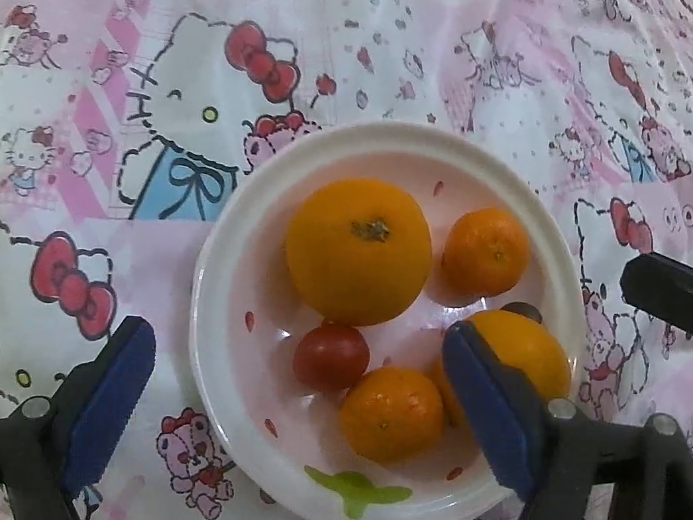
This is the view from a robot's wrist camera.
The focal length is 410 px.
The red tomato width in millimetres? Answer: 33
